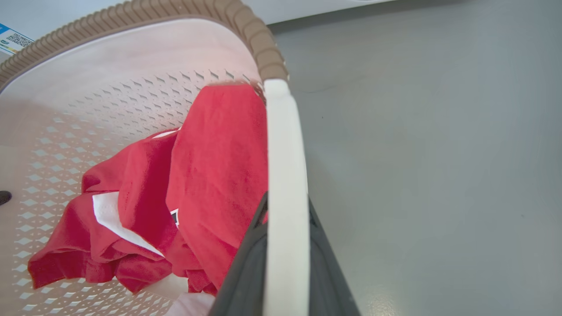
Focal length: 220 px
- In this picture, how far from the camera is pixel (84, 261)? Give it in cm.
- About 21.1 centimeters.
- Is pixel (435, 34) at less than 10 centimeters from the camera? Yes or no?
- no
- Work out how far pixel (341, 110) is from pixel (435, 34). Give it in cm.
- 12.1 centimeters
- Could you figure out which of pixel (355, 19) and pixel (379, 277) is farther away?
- Pixel (355, 19), I'd say.
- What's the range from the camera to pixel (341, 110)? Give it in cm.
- Somewhere near 23.6 centimeters.
